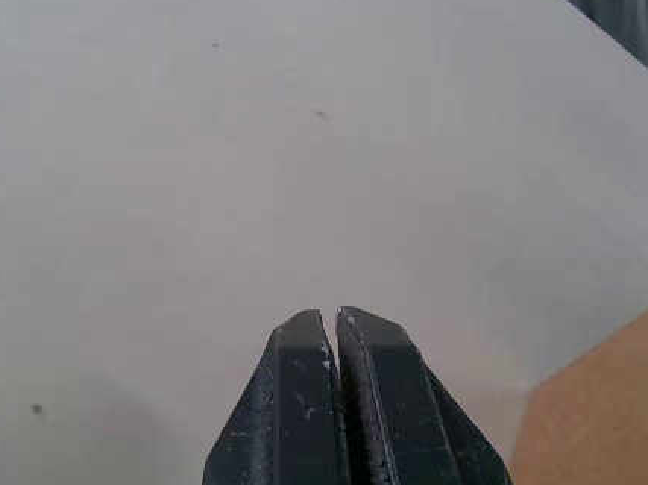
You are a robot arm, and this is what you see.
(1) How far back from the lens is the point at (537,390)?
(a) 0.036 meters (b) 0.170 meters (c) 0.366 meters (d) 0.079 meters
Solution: b
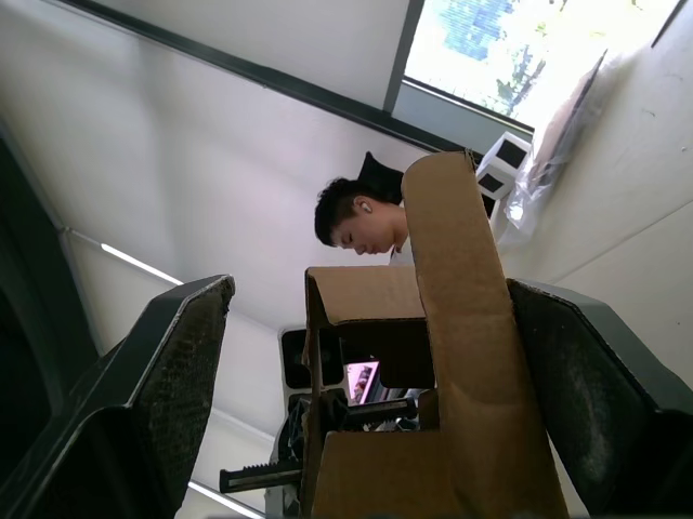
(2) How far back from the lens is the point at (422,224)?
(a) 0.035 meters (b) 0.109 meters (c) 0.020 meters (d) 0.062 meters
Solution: b
